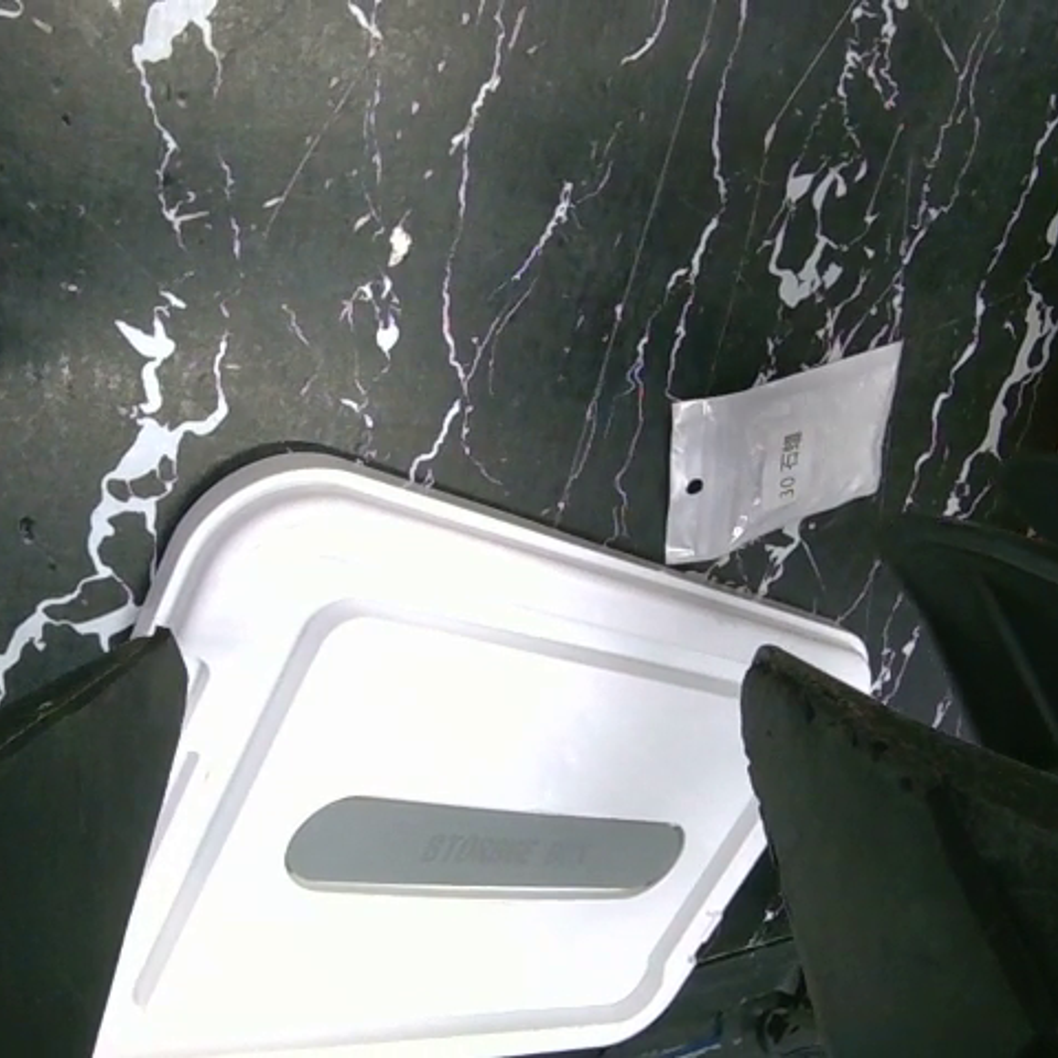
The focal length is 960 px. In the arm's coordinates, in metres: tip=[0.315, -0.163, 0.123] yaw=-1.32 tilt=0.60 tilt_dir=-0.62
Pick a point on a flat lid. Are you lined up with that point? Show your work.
Flat lid: pixel (435, 838)
Going straight down, the gripper lands at: (257, 423)
Gap right in the picture ~ 0.038 m
Gap up in the picture ~ -0.144 m
Picture right, in the arm's axes = (cos(yaw), sin(yaw)) = (cos(-1.32), sin(-1.32)) = (0.248, -0.969)
Picture up, in the arm's axes = (-sin(yaw), cos(yaw)) = (0.969, 0.248)
Move = gap right * picture right + gap up * picture up = 0.038 * (0.248, -0.969) + (-0.144) * (0.969, 0.248) = (-0.130, -0.073) m
Goal = tip + move = (0.315, -0.163) + (-0.130, -0.073) = (0.185, -0.236) m
Length of the move = sqrt((-0.130)**2 + (-0.073)**2) = 0.149 m
Lined up (within 0.02 m)? 0.149 >= 0.02, so no
